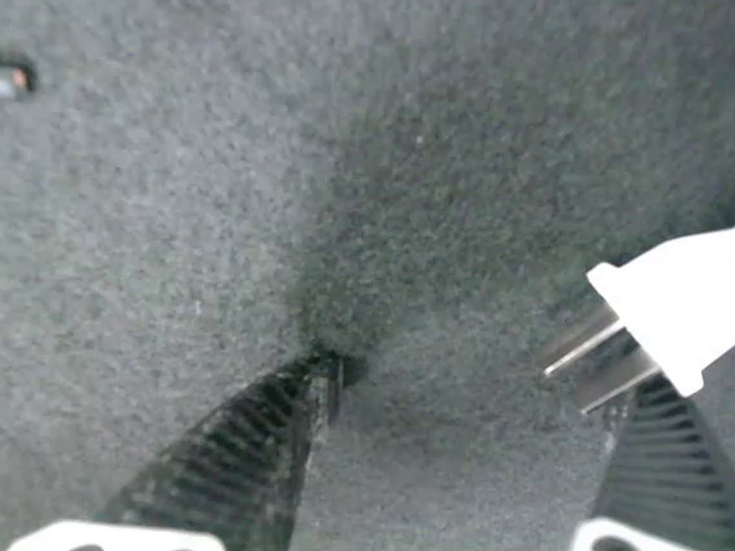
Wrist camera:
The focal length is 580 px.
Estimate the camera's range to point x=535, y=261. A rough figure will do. roughly 10 cm
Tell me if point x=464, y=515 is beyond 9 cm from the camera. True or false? true
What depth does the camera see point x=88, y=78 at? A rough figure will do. roughly 8 cm
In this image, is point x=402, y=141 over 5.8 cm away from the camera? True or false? true
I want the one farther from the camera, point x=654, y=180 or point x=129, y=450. point x=129, y=450
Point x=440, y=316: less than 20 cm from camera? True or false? true
